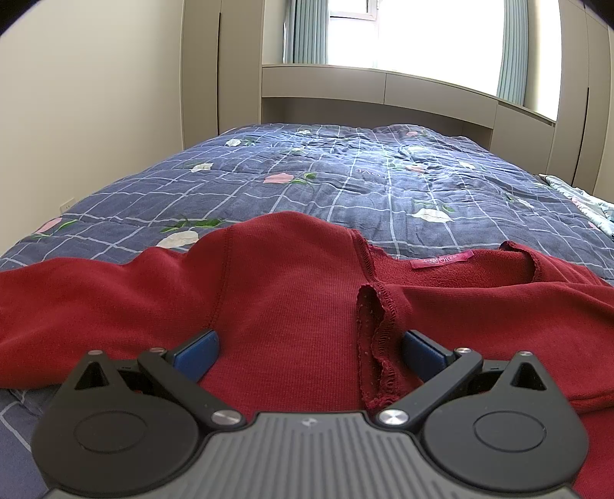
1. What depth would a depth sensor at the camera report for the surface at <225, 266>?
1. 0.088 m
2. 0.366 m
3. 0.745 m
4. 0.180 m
4. 0.180 m
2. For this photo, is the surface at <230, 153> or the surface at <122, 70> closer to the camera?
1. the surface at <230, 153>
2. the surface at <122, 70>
1. the surface at <230, 153>
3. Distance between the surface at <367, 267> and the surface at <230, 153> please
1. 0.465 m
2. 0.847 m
1. 0.465 m
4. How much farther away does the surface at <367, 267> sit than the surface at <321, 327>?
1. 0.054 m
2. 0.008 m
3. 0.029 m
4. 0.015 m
1. 0.054 m
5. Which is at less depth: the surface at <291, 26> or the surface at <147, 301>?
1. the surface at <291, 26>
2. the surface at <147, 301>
2. the surface at <147, 301>
